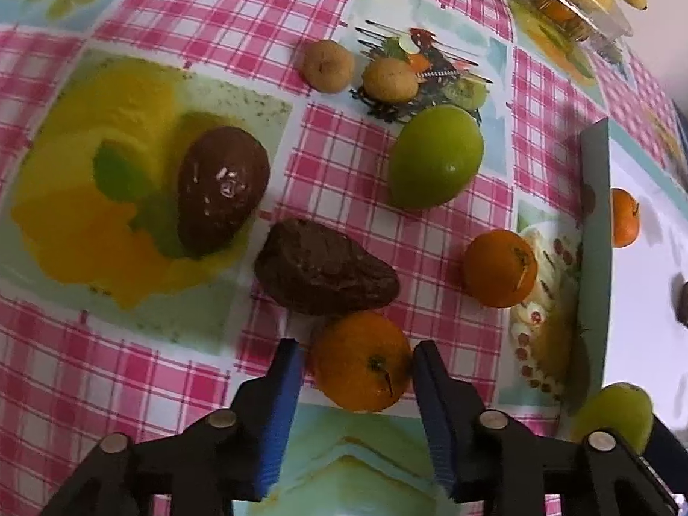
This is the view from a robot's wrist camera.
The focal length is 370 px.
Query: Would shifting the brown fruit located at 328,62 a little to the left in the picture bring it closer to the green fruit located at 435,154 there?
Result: no
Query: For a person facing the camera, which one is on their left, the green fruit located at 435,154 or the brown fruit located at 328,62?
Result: the green fruit
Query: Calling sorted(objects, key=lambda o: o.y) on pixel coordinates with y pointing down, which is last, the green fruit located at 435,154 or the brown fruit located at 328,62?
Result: the green fruit
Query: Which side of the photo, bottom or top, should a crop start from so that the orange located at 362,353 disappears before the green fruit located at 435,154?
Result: bottom
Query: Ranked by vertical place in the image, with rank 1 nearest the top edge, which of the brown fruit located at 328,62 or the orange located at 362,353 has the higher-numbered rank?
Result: the orange
